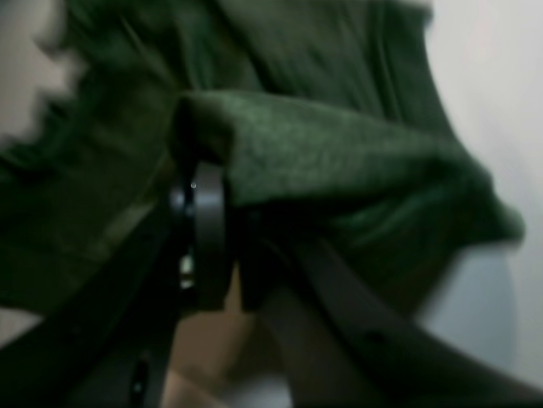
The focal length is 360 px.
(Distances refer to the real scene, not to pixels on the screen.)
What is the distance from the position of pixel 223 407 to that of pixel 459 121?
0.193 meters

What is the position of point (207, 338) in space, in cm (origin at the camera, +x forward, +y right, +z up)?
(21.0, -3.9, -8.1)

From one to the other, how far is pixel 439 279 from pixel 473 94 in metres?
0.093

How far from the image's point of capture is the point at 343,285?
0.070 m

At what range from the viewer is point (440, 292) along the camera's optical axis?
6.48 inches

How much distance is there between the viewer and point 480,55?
0.638 ft

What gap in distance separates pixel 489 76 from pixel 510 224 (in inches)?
2.94

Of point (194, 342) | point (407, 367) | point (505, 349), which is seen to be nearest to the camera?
point (407, 367)

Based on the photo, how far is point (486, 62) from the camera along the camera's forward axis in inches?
7.57

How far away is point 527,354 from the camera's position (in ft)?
0.497

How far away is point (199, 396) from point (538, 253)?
0.593ft

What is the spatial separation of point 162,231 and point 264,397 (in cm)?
14.2

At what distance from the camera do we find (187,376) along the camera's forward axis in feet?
0.685

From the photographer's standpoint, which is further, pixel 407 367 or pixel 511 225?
pixel 511 225

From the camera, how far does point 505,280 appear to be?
161mm

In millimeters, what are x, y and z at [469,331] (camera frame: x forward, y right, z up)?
(161, 82, -54)

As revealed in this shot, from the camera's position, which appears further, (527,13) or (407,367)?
(527,13)

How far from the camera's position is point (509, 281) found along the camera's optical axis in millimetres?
161

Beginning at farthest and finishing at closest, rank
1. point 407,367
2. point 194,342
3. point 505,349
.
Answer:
point 194,342, point 505,349, point 407,367

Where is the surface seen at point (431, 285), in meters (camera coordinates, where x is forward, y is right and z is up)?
(0.165, 0.069, -0.035)

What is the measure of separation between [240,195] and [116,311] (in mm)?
46

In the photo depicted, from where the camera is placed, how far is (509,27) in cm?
19.4
